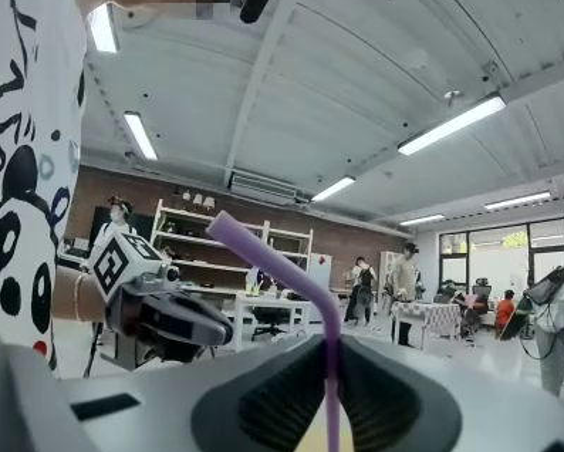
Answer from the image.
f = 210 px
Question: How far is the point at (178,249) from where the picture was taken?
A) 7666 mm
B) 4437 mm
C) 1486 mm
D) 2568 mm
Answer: B) 4437 mm

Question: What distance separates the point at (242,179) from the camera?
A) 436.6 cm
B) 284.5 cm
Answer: A) 436.6 cm

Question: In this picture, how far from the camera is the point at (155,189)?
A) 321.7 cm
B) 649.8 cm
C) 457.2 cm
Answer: C) 457.2 cm

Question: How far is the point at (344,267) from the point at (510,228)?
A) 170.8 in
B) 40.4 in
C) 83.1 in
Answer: A) 170.8 in

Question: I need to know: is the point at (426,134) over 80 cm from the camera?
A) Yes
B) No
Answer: A) Yes

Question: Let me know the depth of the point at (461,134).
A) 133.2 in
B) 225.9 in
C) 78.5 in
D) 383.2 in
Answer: C) 78.5 in

